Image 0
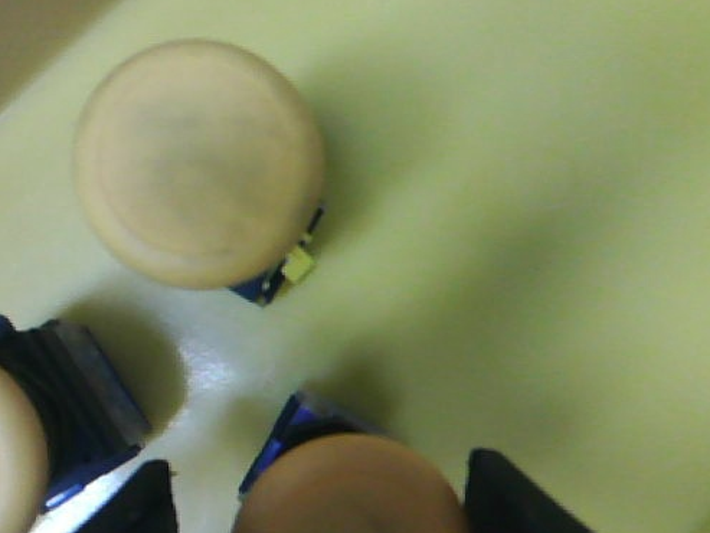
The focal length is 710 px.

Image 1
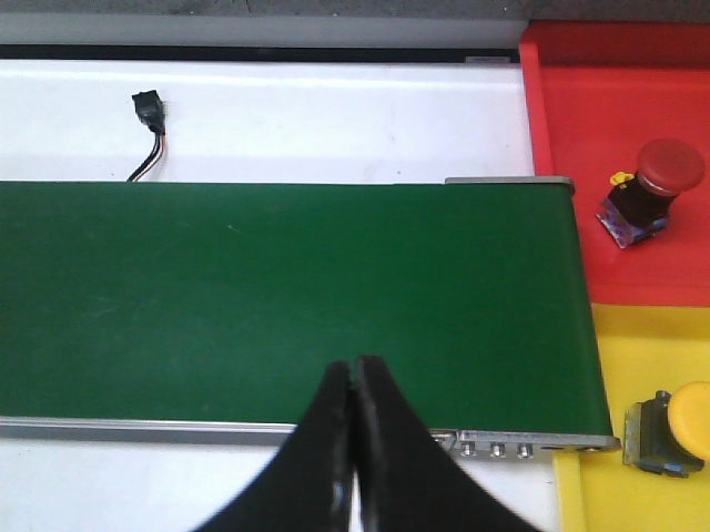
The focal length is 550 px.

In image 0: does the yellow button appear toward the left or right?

left

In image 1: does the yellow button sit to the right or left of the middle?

right

